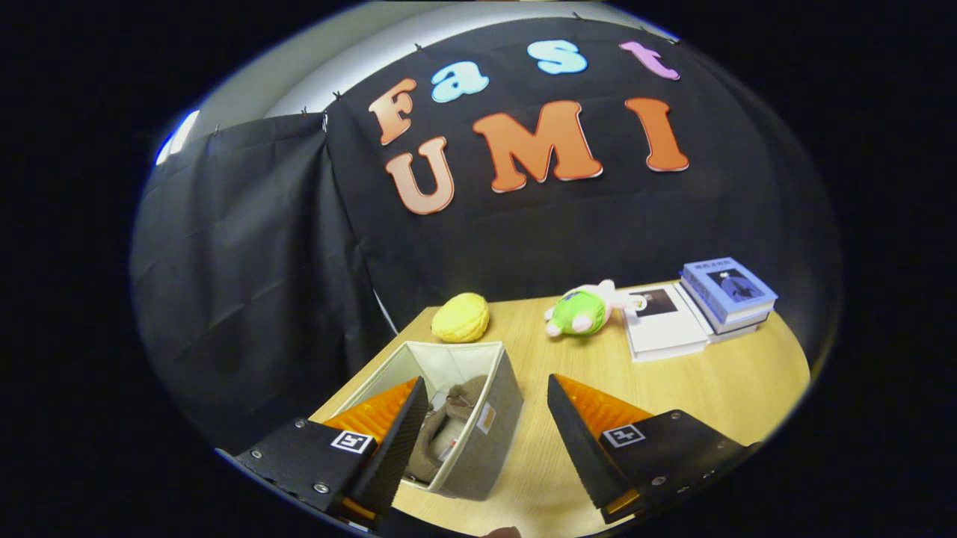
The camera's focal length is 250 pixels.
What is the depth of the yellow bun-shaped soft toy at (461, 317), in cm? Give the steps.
Physical span ≈ 14.8 cm
Edge pixels: (434, 317), (489, 317)
Span in the image = 489 − 434 = 55 px
Depth = focal length × physical span / span in the image = 250 × 14.8 / 55 = 67.3 cm
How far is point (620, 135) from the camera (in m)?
0.55
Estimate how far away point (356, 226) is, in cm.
104.9
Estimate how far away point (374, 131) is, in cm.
82.1
